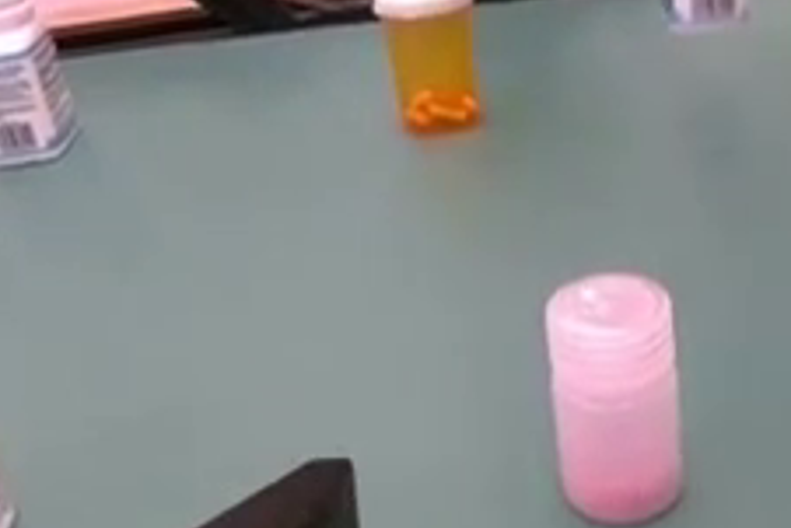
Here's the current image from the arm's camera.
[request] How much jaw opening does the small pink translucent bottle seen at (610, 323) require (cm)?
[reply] about 3.1 centimetres
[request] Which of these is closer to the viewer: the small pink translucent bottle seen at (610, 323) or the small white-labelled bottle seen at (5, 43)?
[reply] the small pink translucent bottle
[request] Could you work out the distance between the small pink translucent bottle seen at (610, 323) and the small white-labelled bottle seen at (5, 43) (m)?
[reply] about 0.388 metres
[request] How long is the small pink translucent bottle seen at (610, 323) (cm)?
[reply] about 6.6 centimetres
